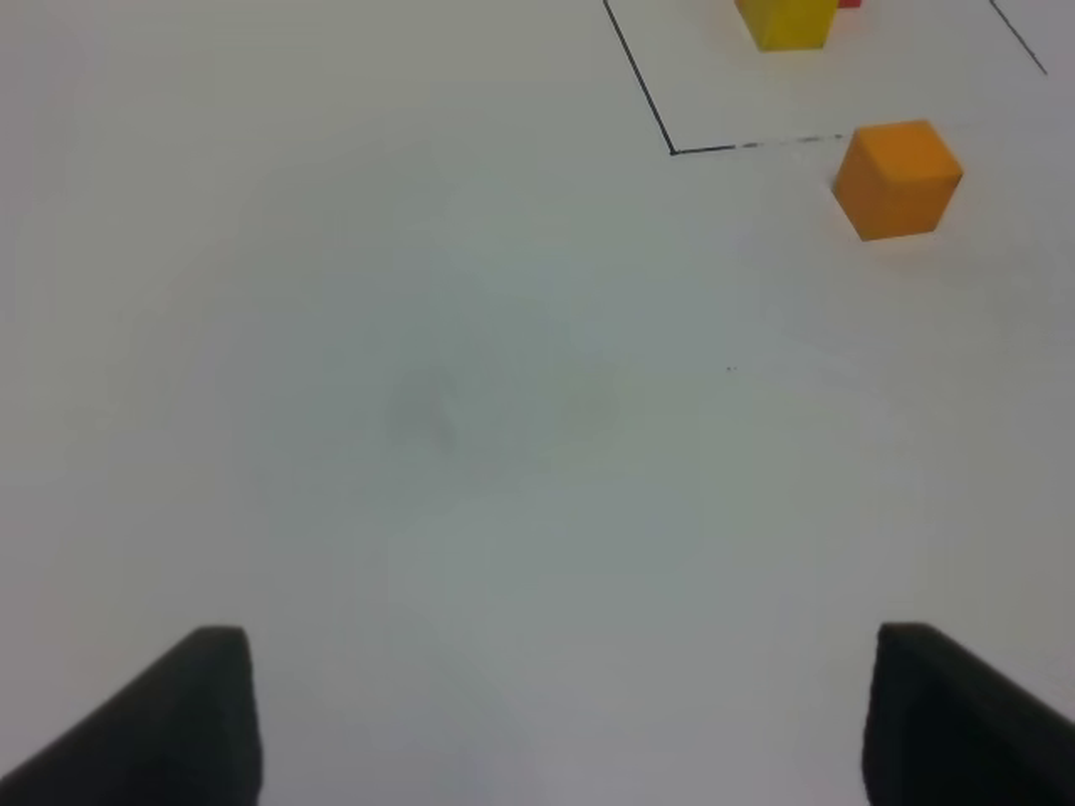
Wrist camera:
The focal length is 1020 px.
1. Sweeping a ruler's edge bottom-to-top across the picture, which object does it meet first, the yellow block at x=781, y=24 or the orange block at x=897, y=177?
the orange block
2. Placing a thin print of this photo face down on a lightbox and looking down through the paper, which side would the yellow block at x=781, y=24 appear on: right or left?
left
3. If the orange block at x=897, y=177 were pushed to the right in the image, would it end up nearer the photo's centre?
no
